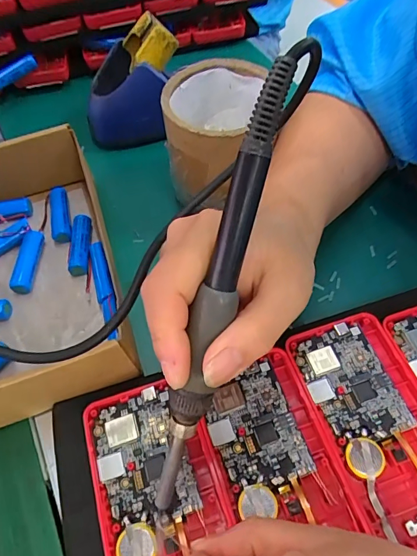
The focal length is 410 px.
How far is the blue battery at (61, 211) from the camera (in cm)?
33.9
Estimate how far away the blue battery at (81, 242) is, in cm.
31.9
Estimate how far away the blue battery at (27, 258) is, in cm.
31.3
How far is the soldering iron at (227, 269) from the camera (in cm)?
17.0
